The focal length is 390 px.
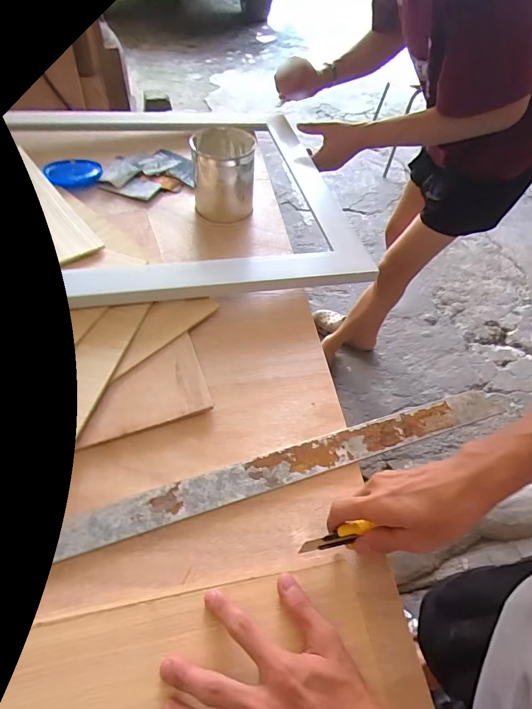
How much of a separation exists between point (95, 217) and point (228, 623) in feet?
1.98

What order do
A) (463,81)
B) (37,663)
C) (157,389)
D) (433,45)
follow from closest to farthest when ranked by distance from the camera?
(37,663) → (157,389) → (433,45) → (463,81)

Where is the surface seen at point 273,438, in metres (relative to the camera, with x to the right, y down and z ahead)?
(0.008, 0.093, 0.439)

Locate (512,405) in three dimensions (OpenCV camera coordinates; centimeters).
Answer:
(91.2, 19.0, 145.4)

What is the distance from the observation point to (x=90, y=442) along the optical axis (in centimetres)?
41.3

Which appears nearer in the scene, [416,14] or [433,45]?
[433,45]

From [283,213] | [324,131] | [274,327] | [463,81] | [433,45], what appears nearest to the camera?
[274,327]

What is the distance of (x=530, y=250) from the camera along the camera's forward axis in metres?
2.06

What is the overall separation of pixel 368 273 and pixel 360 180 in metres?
2.06

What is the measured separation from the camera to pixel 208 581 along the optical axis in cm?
34.8

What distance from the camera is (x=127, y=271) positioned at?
540 mm

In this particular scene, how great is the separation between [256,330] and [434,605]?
458mm

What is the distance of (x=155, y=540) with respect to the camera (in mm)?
367

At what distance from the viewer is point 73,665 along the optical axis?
0.989ft

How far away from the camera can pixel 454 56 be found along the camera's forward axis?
2.086 feet

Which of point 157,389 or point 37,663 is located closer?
point 37,663

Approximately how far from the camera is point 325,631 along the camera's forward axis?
0.31m

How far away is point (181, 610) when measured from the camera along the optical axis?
1.090 ft

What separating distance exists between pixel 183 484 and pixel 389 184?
7.970 feet

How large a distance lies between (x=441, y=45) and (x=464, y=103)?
15.9 centimetres

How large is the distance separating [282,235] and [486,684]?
2.037 ft

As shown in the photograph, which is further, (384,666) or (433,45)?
(433,45)

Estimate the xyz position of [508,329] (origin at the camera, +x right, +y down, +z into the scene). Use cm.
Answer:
(106.0, -11.0, 171.6)
